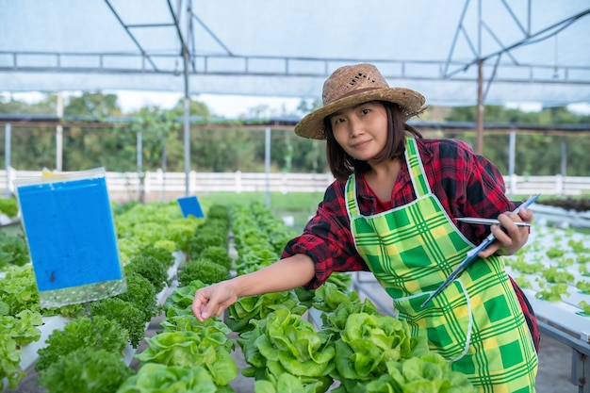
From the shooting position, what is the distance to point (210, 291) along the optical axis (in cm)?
150

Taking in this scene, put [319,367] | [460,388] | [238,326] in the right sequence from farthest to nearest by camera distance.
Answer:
[238,326] > [319,367] > [460,388]

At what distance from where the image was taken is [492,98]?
8.21m

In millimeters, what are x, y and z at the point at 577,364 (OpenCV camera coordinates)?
(1411, 839, 2328)

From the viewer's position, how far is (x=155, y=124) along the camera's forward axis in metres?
11.5

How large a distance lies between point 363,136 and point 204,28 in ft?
18.6

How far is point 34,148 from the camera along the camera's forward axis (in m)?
23.0

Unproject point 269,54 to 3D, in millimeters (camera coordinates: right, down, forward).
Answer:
(-411, -2256, 7383)

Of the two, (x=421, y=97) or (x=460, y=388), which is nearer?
(x=460, y=388)

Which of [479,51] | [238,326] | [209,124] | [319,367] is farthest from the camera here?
[209,124]

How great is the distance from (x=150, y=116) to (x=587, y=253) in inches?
392

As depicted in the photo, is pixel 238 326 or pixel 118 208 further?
pixel 118 208

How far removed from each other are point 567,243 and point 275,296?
410cm

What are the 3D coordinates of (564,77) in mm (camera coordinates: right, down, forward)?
(4690, -2070, 8117)

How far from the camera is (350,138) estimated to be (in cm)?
158

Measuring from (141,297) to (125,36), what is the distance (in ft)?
18.4

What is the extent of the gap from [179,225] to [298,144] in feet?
55.5

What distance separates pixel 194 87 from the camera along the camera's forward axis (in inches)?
293

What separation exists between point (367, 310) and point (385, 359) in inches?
14.0

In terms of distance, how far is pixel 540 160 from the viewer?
27906 mm

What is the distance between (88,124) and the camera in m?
11.5

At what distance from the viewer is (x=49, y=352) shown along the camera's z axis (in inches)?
55.2
